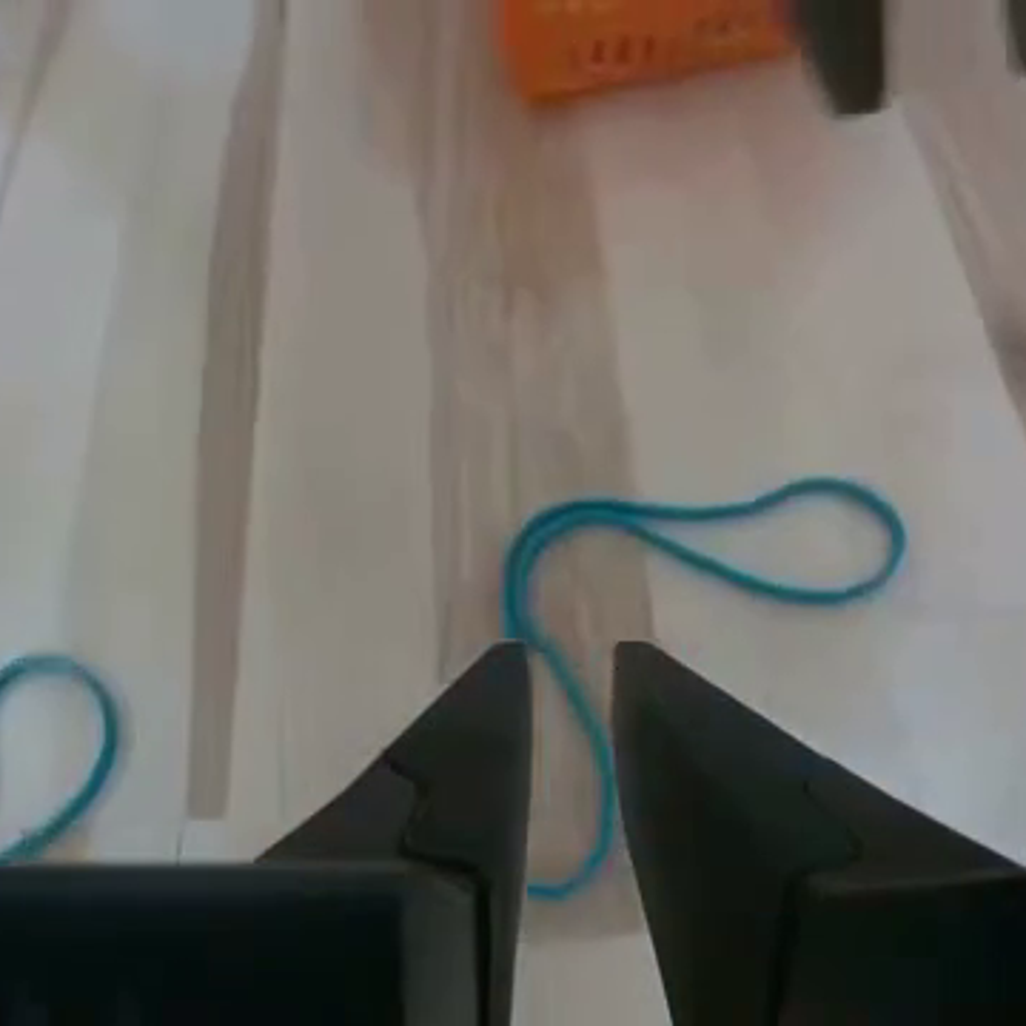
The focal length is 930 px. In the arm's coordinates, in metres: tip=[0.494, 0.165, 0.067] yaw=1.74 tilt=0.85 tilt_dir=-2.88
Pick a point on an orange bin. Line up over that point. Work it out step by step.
Orange bin: at (585, 44)
Where the gripper would land: (584, 807)
Gap right in the image ≈ 0.009 m
Gap up in the image ≈ 0.195 m
Image right, in the arm's axes = (cos(yaw), sin(yaw)) = (cos(1.74), sin(1.74)) = (-0.168, 0.986)
Image up, in the arm's axes = (-sin(yaw), cos(yaw)) = (-0.986, -0.168)
Move = gap right × image right + gap up × image up = 0.009 × (-0.168, 0.986) + 0.195 × (-0.986, -0.168) = (-0.194, -0.024) m
Goal = tip + move = (0.494, 0.165) + (-0.194, -0.024) = (0.300, 0.141) m
Length of the move = √((-0.194)² + (-0.024)²) = 0.195 m
Lined up to begin with (within 0.02 m)? 0.195 ≥ 0.02, so no
